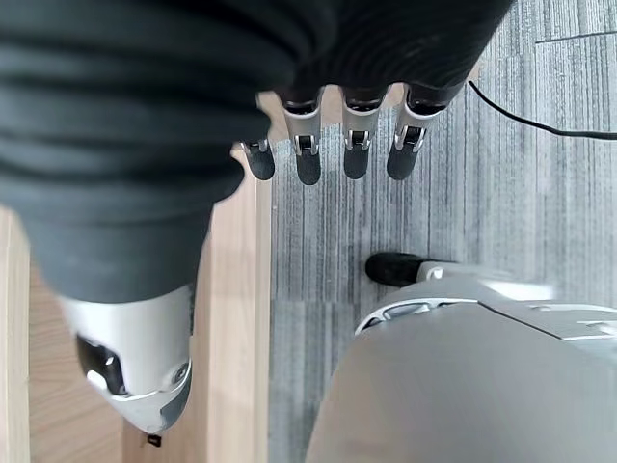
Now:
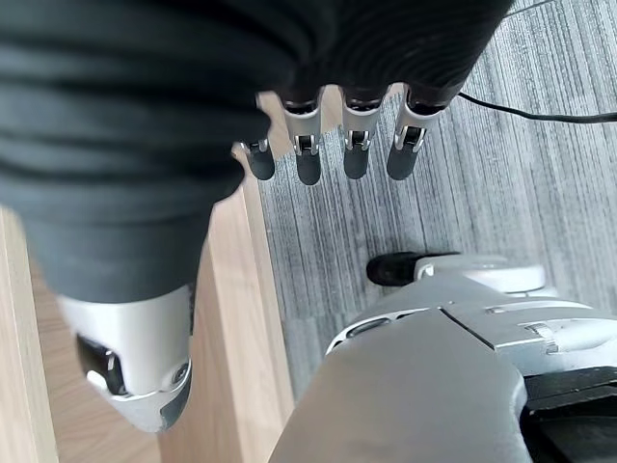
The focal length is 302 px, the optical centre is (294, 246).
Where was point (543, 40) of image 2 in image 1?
[581, 71]
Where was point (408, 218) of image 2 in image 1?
[416, 220]
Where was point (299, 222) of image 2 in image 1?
[307, 204]
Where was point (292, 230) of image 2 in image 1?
[298, 211]
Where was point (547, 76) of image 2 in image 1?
[578, 107]
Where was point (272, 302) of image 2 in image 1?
[265, 279]
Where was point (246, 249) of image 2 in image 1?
[249, 221]
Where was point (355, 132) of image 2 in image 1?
on the gripper
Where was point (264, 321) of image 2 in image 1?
[255, 297]
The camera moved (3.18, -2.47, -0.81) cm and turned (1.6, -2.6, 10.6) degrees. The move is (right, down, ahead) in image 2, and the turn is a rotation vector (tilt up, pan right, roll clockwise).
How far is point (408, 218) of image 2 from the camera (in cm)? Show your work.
Same point in image 1: (416, 220)
Lens distortion: small
Corrected for the turn = (416, 220) rotated by (-1.6, 2.6, -10.6) degrees = (426, 204)
Shift in x = 426 − 408 = 18 px
Pixels from centre = 426 − 294 = 132 px
Depth = (focal length × move right − pixels from centre × move ahead) ÷ shift = (302 × 3.18 − 132 × (-0.81)) ÷ 18 = (960.36 − (-106.92)) ÷ 18 = 1067.28 ÷ 18 = 59.3 cm
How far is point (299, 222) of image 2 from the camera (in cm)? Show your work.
Same point in image 1: (307, 204)
Lens distortion: small
Corrected for the turn = (307, 204) rotated by (-1.6, 2.6, -10.6) degrees = (313, 209)
Shift in x = 313 − 299 = 14 px
Pixels from centre = 313 − 294 = 19 px
Depth = (focal length × move right − pixels from centre × move ahead) ÷ shift = (302 × 3.18 − 19 × (-0.81)) ÷ 14 = (960.36 − (-15.39)) ÷ 14 = 975.75 ÷ 14 = 69.7 cm
